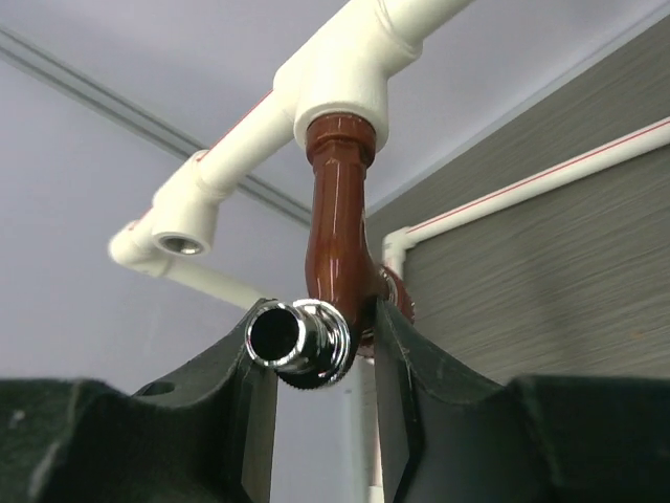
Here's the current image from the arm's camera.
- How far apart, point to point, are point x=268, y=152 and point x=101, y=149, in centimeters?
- I'd say 44.5 cm.
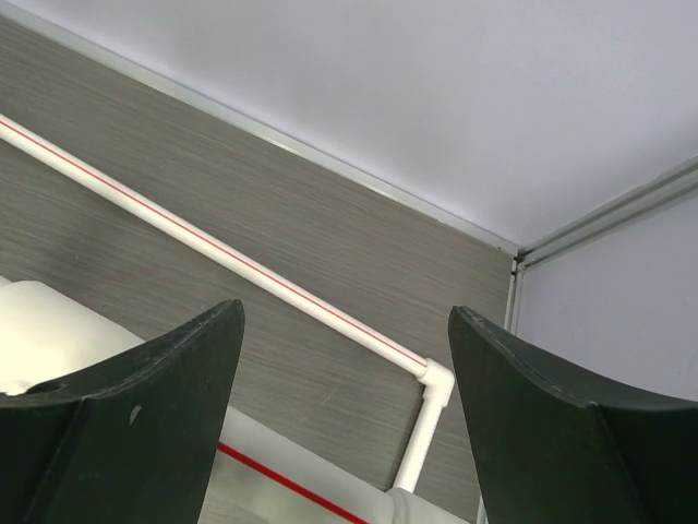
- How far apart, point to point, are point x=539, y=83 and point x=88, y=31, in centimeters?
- I'd say 59.5 cm.
